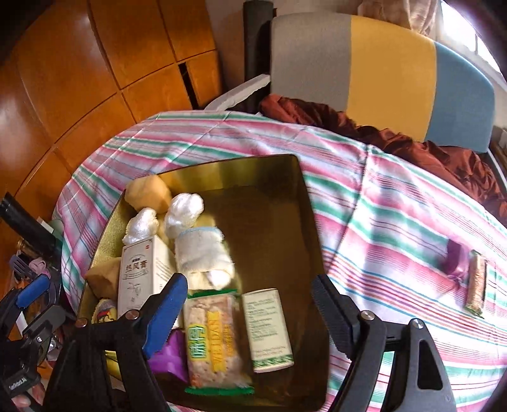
### the white plastic wad vs the small green-trimmed box, which is further away
the white plastic wad

### In the real world, how long is the white plastic wad? Round it. Write numbers in words.
seven centimetres

